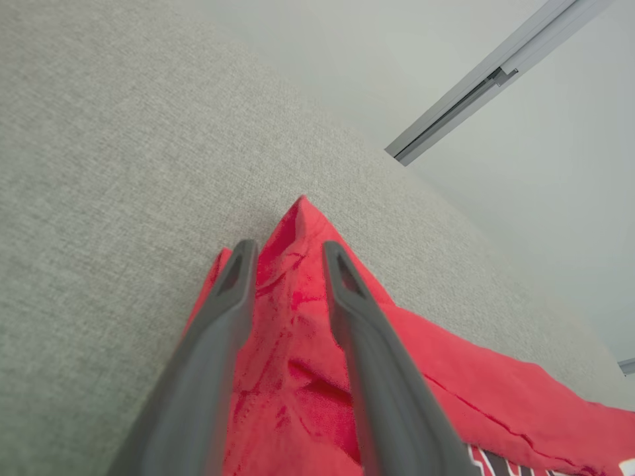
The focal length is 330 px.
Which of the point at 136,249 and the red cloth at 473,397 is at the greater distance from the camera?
Farther: the red cloth at 473,397
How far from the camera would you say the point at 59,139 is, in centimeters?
Maybe 12.1 centimeters.
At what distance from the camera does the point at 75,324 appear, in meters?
Close to 0.097 meters.
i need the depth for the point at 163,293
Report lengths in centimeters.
11.7 centimeters from the camera.
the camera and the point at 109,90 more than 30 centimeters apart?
No.
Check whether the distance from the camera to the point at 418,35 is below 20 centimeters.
No.
